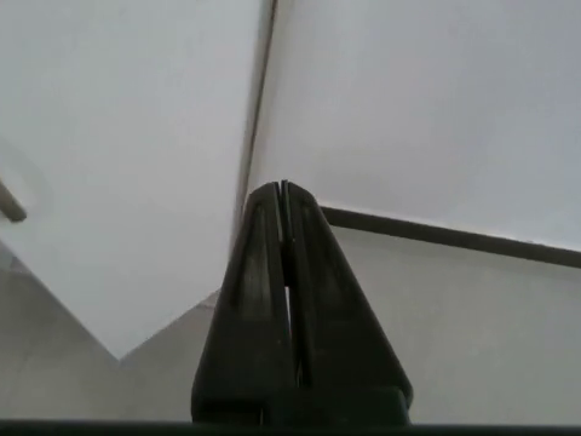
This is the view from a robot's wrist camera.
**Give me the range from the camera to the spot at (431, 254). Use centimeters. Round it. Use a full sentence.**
Measured from the camera, the spot at (431, 254) is 108 centimeters away.

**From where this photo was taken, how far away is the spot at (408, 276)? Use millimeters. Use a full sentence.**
Measured from the camera, the spot at (408, 276) is 1046 millimeters away.

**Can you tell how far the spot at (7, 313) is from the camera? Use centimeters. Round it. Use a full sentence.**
The camera is separated from the spot at (7, 313) by 88 centimeters.

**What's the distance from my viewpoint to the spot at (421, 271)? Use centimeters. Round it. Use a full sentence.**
The spot at (421, 271) sits 106 centimeters from the camera.

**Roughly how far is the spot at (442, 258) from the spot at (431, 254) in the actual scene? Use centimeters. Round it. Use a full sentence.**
Going straight from the spot at (442, 258) to the spot at (431, 254) covers 3 centimeters.

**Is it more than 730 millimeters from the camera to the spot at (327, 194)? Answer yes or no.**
yes

